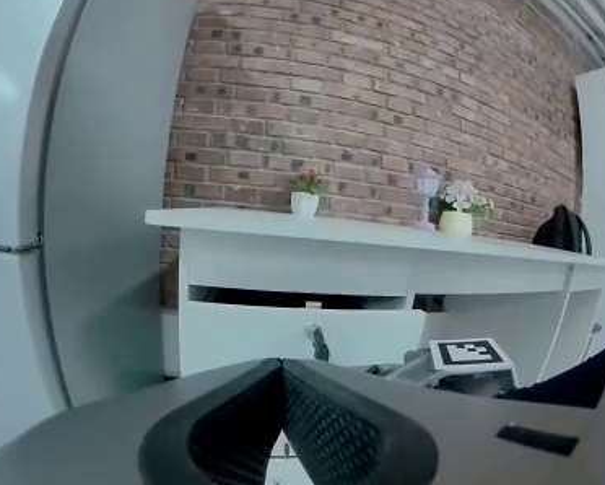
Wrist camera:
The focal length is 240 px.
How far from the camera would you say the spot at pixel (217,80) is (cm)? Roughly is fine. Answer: Roughly 74 cm
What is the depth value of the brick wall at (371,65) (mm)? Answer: Roughly 825 mm
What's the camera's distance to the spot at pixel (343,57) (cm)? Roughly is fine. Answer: Roughly 80 cm
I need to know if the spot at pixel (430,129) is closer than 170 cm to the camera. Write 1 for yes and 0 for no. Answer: 1
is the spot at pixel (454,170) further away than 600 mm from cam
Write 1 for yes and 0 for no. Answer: 1
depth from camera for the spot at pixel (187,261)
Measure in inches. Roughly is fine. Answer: Roughly 11 in
